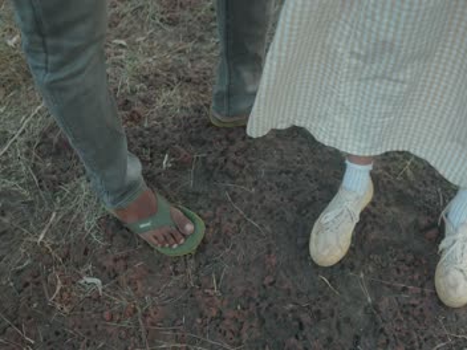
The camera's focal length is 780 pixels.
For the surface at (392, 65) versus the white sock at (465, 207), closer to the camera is the surface at (392, 65).
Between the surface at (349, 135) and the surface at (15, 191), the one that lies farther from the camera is the surface at (15, 191).
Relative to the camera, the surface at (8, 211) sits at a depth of 2.14 meters.
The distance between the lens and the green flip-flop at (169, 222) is 2.02 meters.
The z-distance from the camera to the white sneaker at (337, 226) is 2.03 meters.
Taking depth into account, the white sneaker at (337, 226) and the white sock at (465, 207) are 0.33 meters apart.
